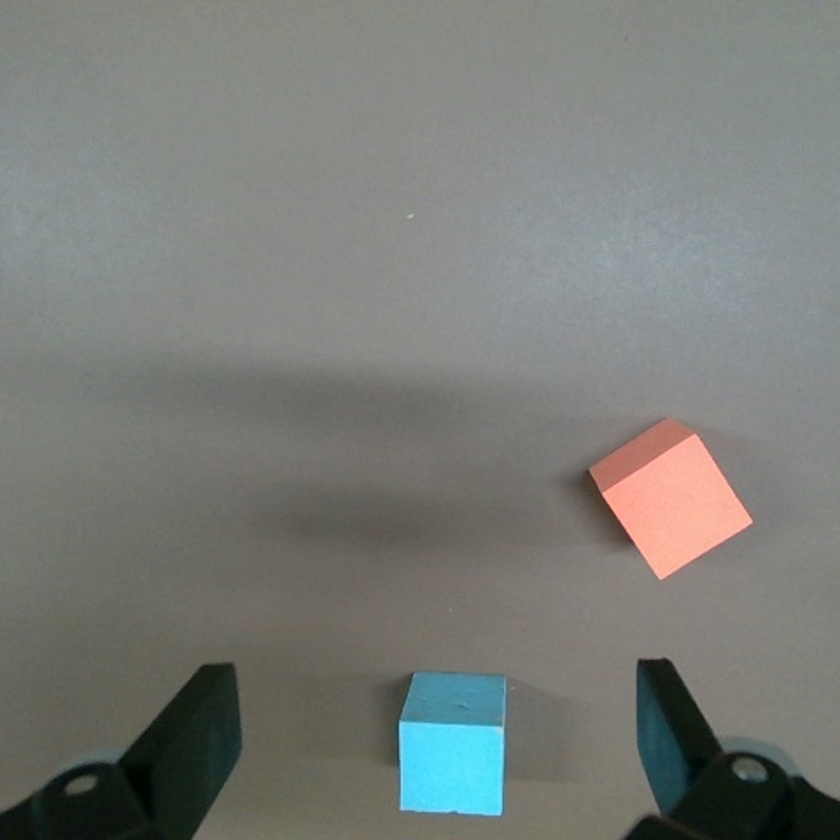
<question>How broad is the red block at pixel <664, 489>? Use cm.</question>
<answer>Probably around 5.8 cm.</answer>
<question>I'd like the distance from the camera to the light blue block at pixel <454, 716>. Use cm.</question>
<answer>The depth is 40.3 cm.</answer>
